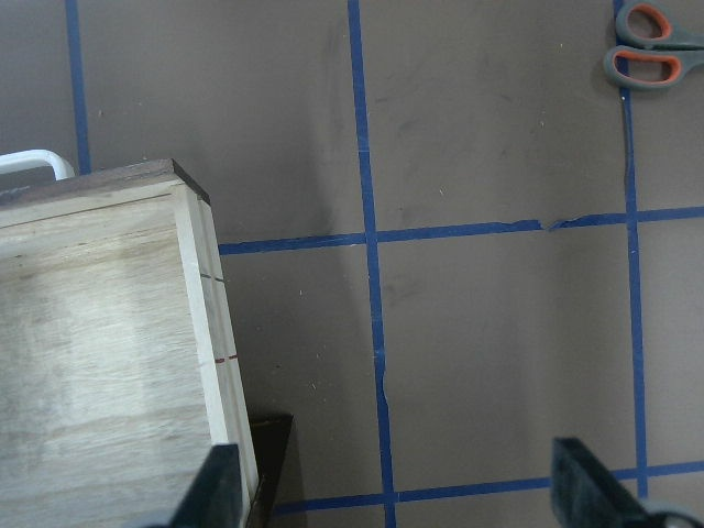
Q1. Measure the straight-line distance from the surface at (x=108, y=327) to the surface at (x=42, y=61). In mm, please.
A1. Around 258 mm, point to point.

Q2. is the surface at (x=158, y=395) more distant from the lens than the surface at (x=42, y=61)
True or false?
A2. false

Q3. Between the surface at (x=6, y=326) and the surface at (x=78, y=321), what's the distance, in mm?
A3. About 49 mm.

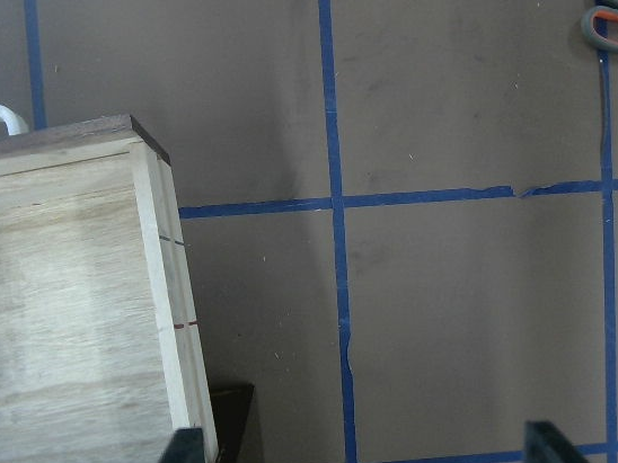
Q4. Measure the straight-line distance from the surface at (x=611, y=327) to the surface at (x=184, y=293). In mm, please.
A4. Around 376 mm, point to point.

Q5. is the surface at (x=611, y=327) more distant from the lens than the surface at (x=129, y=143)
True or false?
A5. true

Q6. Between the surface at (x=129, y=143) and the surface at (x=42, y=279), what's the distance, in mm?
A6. About 114 mm.

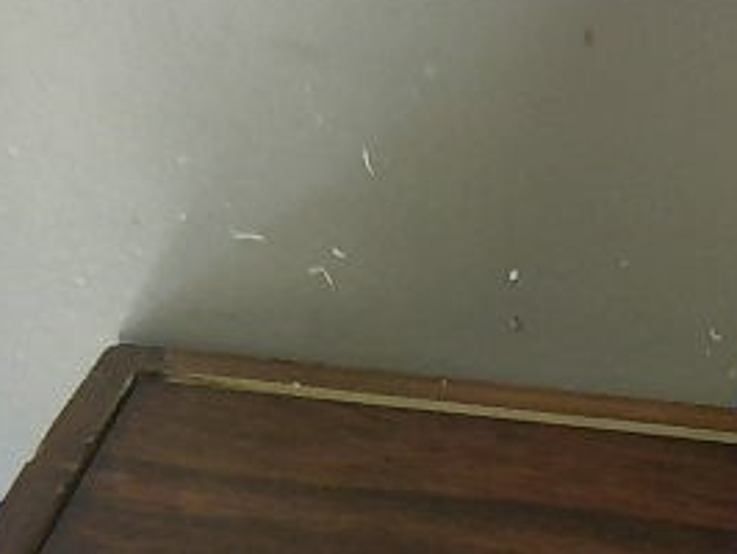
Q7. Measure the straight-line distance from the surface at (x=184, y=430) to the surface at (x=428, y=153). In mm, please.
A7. Around 96 mm, point to point.

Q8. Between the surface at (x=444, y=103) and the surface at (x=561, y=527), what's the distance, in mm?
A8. About 108 mm.

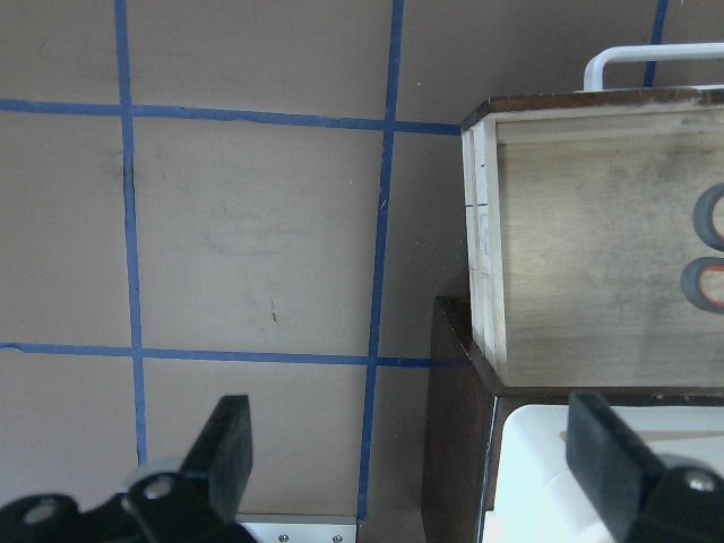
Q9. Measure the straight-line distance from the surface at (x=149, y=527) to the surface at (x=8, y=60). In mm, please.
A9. Around 524 mm, point to point.

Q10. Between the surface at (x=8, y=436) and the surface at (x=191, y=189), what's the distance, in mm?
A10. About 329 mm.

